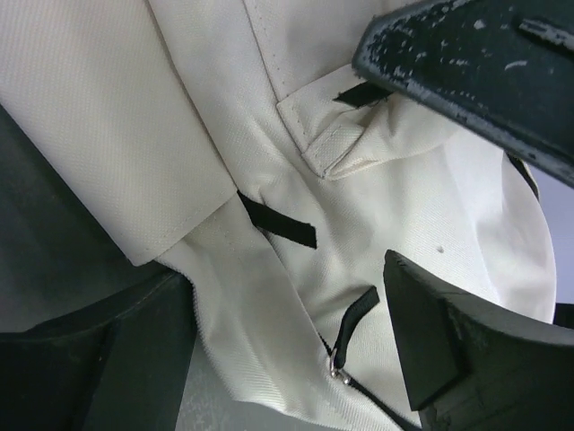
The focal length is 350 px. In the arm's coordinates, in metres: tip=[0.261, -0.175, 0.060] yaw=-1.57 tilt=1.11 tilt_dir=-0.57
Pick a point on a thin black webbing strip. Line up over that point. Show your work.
Thin black webbing strip: at (265, 219)
Spot straight below the gripper: (293, 261)
Error right in the picture ~ -0.010 m
Error up in the picture ~ 0.017 m
Picture right, in the arm's axes = (cos(yaw), sin(yaw)) = (cos(-1.57), sin(-1.57)) = (0.001, -1.000)
Picture up, in the arm's axes = (-sin(yaw), cos(yaw)) = (1.000, 0.001)
Move = error right * picture right + error up * picture up = -0.010 * (0.001, -1.000) + 0.017 * (1.000, 0.001) = (0.017, 0.010) m
New position = tip + move = (0.261, -0.175) + (0.017, 0.010) = (0.278, -0.165) m
Length of the move = sqrt(0.017**2 + 0.010**2) = 0.01972 m
Already lined up (within 0.02 m)? 0.01972 < 0.02, so yes
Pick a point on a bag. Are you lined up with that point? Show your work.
Bag: at (190, 118)
Spot straight below the gripper: (293, 261)
Error right in the picture ~ -0.040 m
Error up in the picture ~ 0.055 m
Picture right, in the arm's axes = (cos(yaw), sin(yaw)) = (cos(-1.57), sin(-1.57)) = (0.001, -1.000)
Picture up, in the arm's axes = (-sin(yaw), cos(yaw)) = (1.000, 0.001)
Move = error right * picture right + error up * picture up = -0.040 * (0.001, -1.000) + 0.055 * (1.000, 0.001) = (0.055, 0.040) m
New position = tip + move = (0.261, -0.175) + (0.055, 0.040) = (0.316, -0.135) m
Length of the move = sqrt(0.055**2 + 0.040**2) = 0.068 m
Lined up (within 0.02 m)? 0.068 >= 0.02, so no
